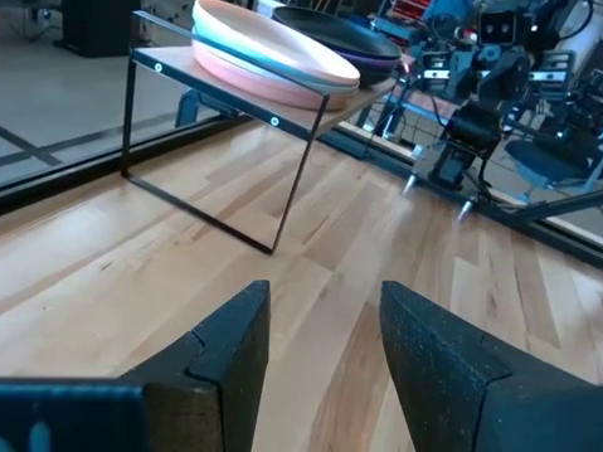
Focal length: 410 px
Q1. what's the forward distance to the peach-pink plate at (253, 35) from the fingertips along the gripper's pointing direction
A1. 293 mm.

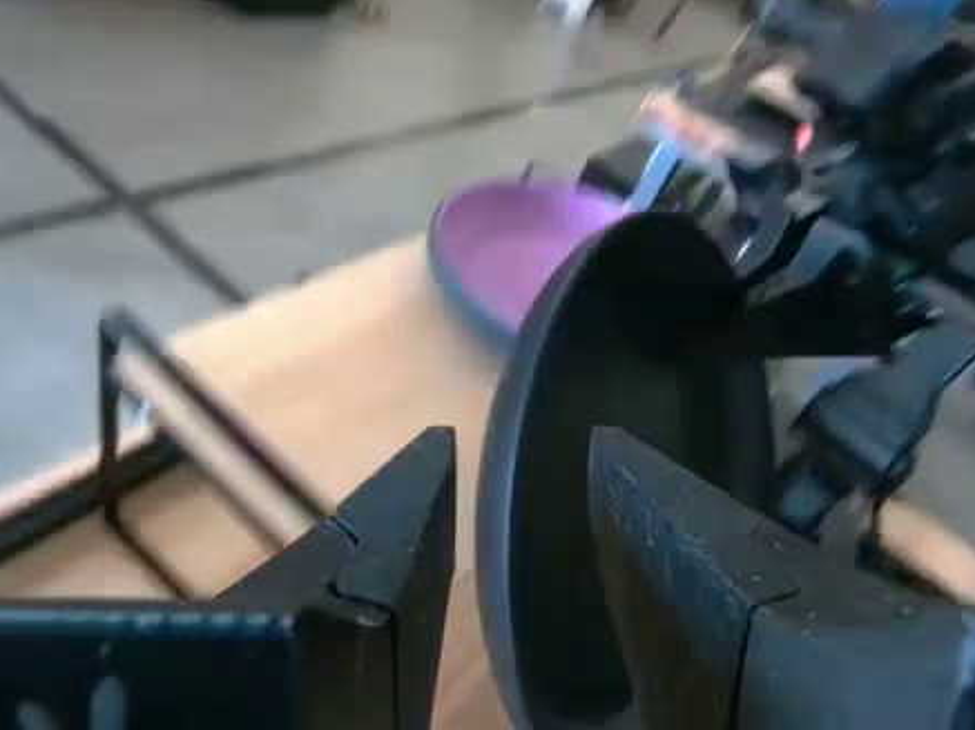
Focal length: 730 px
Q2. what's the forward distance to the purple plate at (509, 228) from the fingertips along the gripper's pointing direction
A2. 445 mm.

